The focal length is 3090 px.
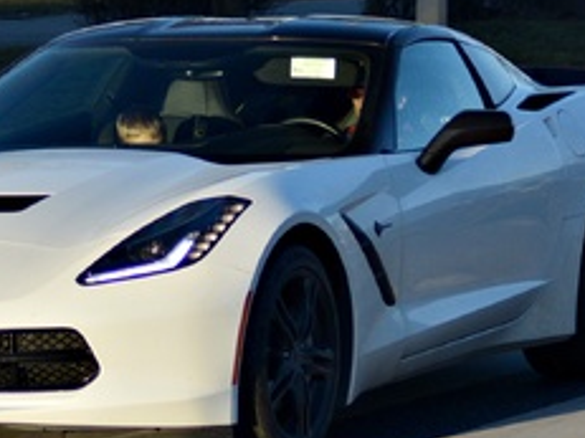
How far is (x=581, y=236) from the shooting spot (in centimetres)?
1077

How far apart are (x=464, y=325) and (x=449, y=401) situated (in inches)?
25.6

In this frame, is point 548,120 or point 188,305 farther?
point 548,120

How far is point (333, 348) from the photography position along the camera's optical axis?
9.16m

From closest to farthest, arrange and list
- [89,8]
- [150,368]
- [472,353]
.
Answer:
[150,368], [472,353], [89,8]

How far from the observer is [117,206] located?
8837mm

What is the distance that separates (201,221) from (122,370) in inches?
21.0

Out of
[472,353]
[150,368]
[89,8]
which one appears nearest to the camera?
[150,368]

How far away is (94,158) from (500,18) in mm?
23839

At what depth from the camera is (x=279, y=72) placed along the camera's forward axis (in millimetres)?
9994

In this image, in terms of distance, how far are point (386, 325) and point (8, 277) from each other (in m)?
1.44

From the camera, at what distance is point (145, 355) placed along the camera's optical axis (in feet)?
28.0

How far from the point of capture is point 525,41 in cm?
2978

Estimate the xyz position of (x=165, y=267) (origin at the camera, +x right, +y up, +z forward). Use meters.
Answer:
(-0.35, -0.13, 8.64)

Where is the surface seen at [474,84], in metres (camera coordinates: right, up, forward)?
(0.63, 0.46, 10.69)

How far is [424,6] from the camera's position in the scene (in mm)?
25286

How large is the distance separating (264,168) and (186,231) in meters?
0.59

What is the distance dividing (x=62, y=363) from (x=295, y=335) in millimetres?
801

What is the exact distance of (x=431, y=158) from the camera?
9.86m

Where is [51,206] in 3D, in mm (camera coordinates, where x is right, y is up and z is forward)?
(-693, 36, 8874)

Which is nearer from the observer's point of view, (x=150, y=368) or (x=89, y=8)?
(x=150, y=368)

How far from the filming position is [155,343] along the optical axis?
8.53 meters

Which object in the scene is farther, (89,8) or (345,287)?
(89,8)
